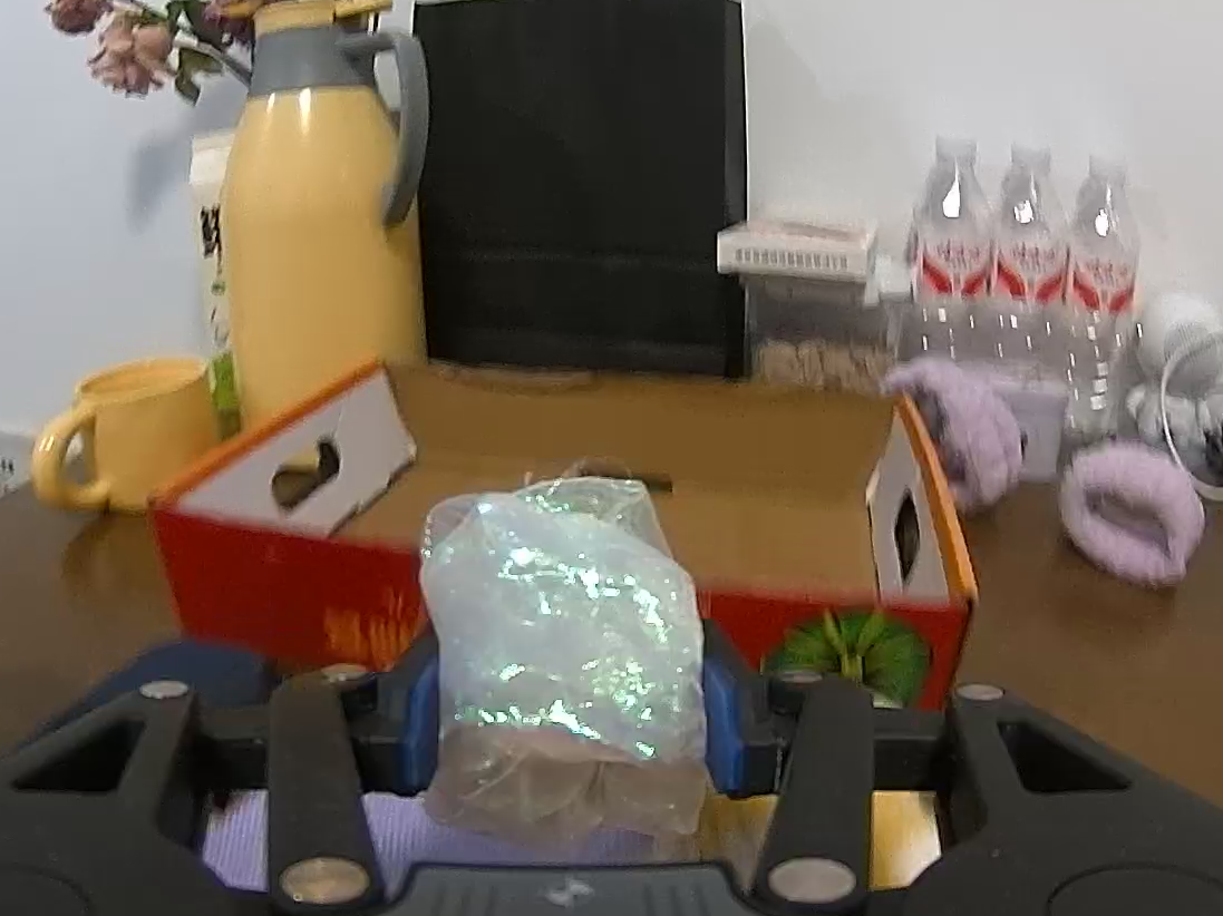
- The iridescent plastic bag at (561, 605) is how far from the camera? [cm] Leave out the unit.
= 12.3
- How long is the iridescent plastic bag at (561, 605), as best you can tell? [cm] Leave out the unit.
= 5.8
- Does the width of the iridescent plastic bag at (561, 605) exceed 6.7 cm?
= No
